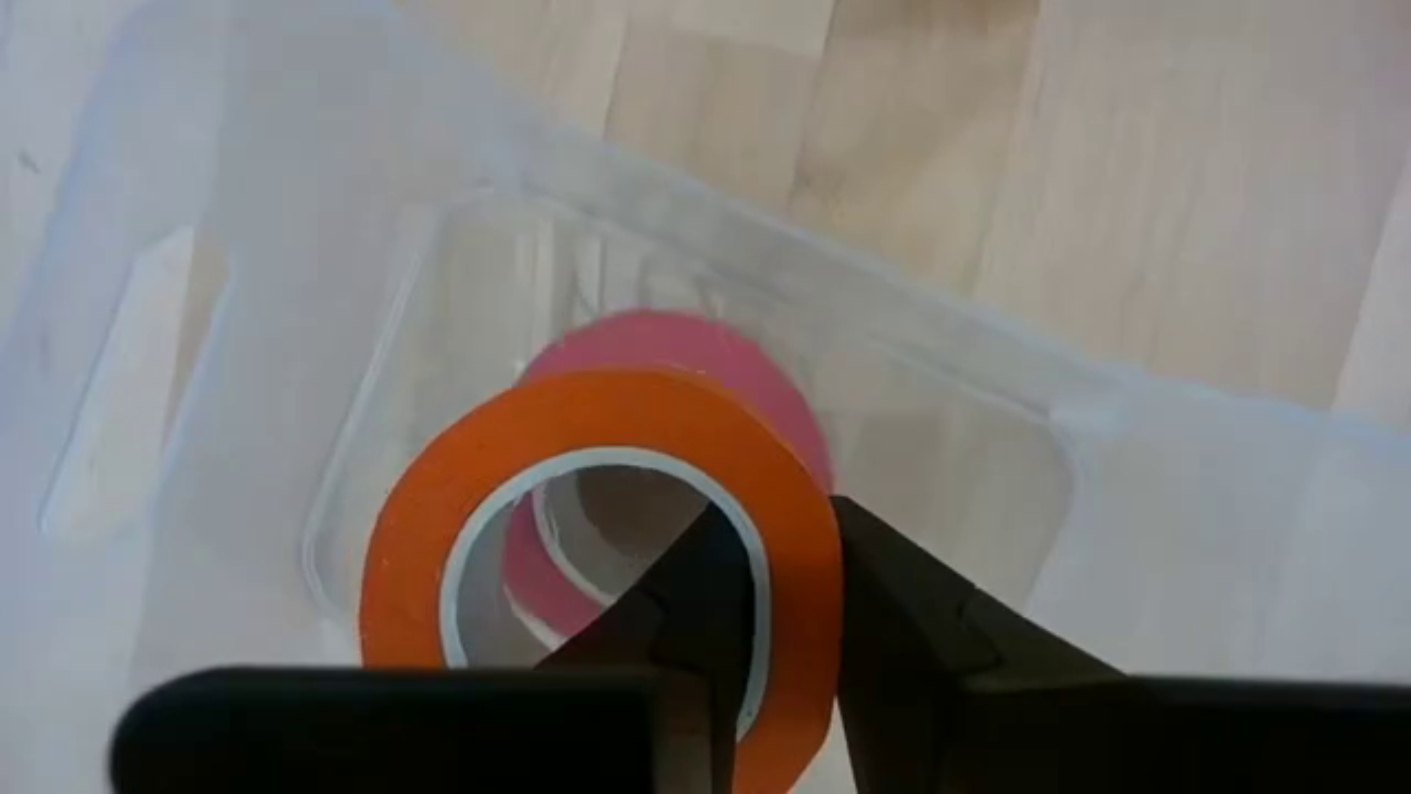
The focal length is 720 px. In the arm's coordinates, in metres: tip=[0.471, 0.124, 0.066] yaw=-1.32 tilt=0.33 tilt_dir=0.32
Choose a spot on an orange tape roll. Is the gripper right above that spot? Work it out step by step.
Orange tape roll: pixel (644, 417)
Spot straight below the gripper: (777, 529)
Gap right in the image ≈ -0.017 m
Gap up in the image ≈ 0.018 m
Image right, in the arm's axes = (cos(yaw), sin(yaw)) = (cos(-1.32), sin(-1.32)) = (0.248, -0.969)
Image up, in the arm's axes = (-sin(yaw), cos(yaw)) = (0.969, 0.248)
Move = gap right * image right + gap up * image up = -0.017 * (0.248, -0.969) + 0.018 * (0.969, 0.248) = (0.013, 0.021) m
Goal = tip + move = (0.471, 0.124) + (0.013, 0.021) = (0.484, 0.145) m
Length of the move = sqrt(0.013^2 + 0.021^2) = 0.025 m
Lined up (within 0.02 m)? 0.025 >= 0.02, so no
